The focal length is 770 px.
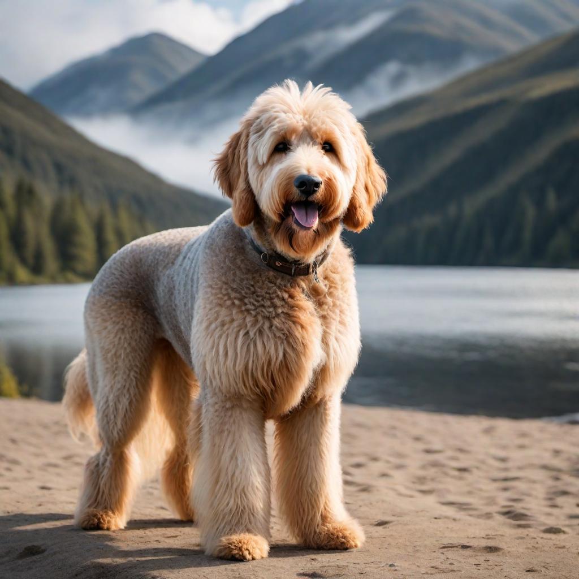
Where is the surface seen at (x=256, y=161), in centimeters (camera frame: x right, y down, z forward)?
(-19, -75, 449)

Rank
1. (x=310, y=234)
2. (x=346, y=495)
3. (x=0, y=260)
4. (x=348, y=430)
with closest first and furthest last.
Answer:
1. (x=310, y=234)
2. (x=346, y=495)
3. (x=348, y=430)
4. (x=0, y=260)

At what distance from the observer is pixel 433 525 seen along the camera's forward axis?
223 inches

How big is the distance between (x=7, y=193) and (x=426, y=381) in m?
56.7

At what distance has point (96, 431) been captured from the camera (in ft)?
20.1

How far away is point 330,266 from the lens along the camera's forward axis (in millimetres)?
4797

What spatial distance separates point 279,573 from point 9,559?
1826 millimetres

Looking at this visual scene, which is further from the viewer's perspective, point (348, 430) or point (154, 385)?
point (348, 430)

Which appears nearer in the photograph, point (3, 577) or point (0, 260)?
point (3, 577)

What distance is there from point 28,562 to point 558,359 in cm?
2153

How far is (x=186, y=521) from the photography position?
598 centimetres

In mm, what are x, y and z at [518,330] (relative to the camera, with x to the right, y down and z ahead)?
(9216, 1648, 30797)

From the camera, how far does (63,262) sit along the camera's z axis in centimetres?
6844

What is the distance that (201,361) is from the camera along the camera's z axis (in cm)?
459

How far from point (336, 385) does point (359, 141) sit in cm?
151

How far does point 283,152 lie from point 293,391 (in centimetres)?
139

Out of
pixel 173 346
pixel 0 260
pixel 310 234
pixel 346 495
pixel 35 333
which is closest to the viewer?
pixel 310 234

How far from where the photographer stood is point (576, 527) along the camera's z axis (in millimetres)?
5855

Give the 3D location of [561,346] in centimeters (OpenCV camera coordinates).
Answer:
(943, 199, 2655)

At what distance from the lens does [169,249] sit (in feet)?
18.7

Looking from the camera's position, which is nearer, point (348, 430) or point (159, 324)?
point (159, 324)

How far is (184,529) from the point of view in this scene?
558cm

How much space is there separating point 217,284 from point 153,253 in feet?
4.40
